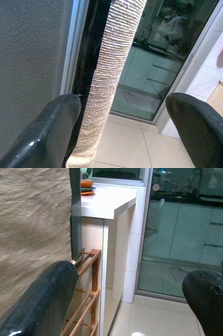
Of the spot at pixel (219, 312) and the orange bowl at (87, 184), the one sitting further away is the orange bowl at (87, 184).
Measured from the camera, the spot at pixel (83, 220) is 69 centimeters away.
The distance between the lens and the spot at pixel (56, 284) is 8 centimeters.
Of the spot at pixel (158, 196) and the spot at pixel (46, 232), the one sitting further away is the spot at pixel (158, 196).
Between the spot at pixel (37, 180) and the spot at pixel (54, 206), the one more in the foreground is the spot at pixel (37, 180).
